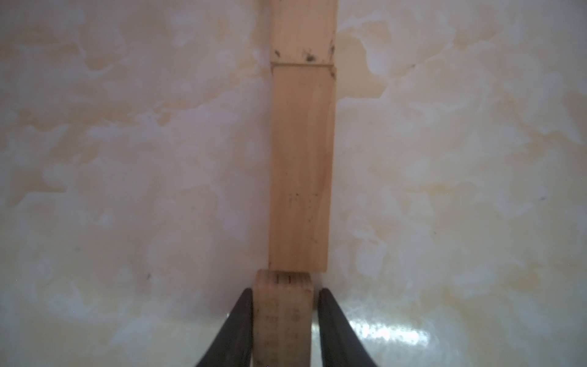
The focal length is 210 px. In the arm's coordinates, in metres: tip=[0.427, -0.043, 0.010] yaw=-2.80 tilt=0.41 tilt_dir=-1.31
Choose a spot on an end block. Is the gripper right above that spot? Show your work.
End block: pixel (283, 317)
Where the gripper would land: (287, 298)
Offset right in the image ≈ -0.002 m
Offset up in the image ≈ 0.003 m
Image right, in the arm's axes = (cos(yaw), sin(yaw)) = (cos(-2.80), sin(-2.80)) = (-0.942, -0.335)
Image up, in the arm's axes = (-sin(yaw), cos(yaw)) = (0.335, -0.942)
Move = offset right × image right + offset up × image up = -0.002 × (-0.942, -0.335) + 0.003 × (0.335, -0.942) = (0.003, -0.002) m
New position = tip + move = (0.427, -0.043) + (0.003, -0.002) = (0.430, -0.045) m
Distance to move = √(0.003² + (-0.002)²) = 0.004 m
Lined up (within 0.02 m)? 0.004 < 0.02, so yes
